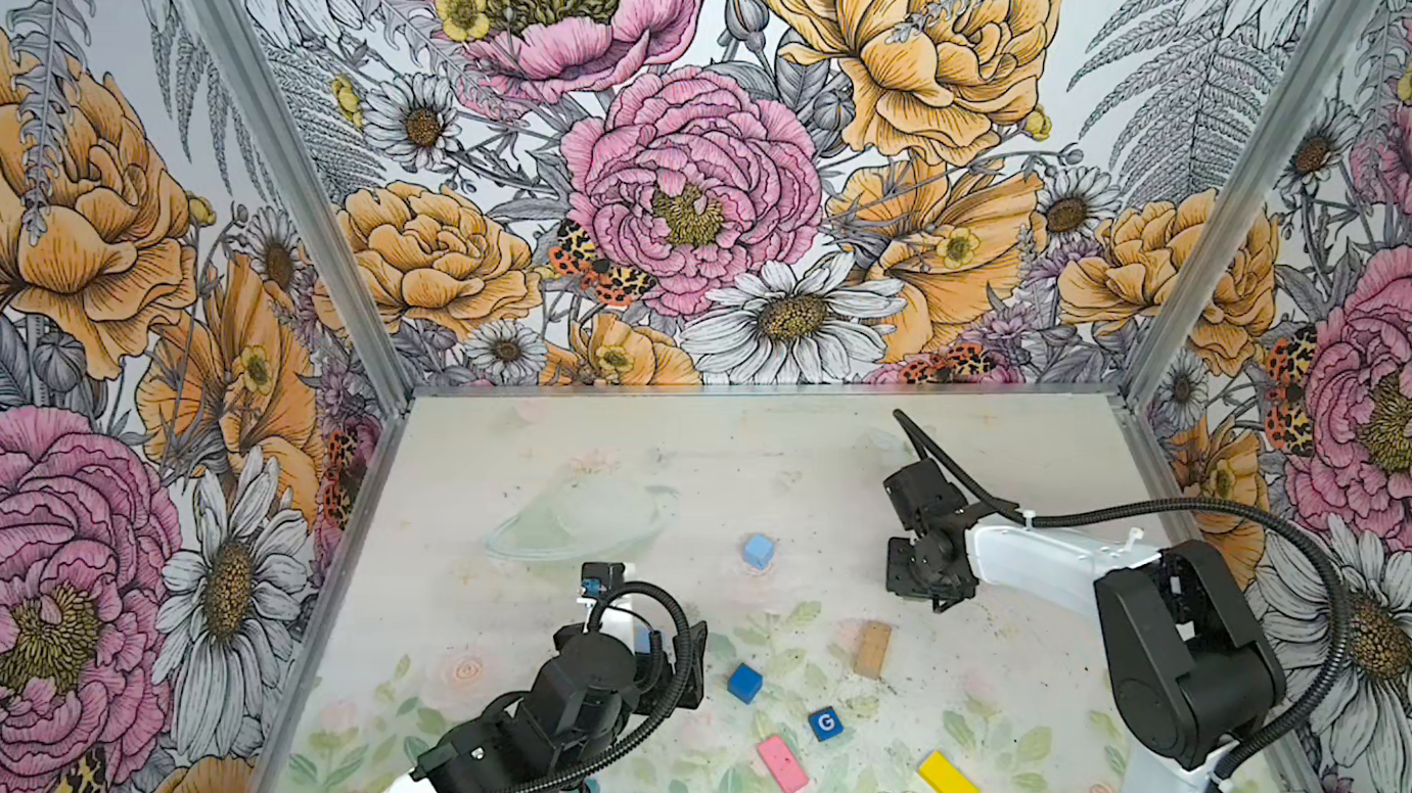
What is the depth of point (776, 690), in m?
0.92
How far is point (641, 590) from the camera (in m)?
0.63
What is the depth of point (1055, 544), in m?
0.63
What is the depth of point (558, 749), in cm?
56.5
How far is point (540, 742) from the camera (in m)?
0.57
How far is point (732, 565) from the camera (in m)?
1.03
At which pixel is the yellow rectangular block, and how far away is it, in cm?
(938, 763), 85.9 cm
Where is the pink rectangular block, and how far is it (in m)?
(778, 754), 0.864 m
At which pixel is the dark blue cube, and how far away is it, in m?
(743, 683), 0.913 m
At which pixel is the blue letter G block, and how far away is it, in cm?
(824, 722), 88.2 cm
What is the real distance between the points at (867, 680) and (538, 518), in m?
0.49
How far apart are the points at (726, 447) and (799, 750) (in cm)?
45.9
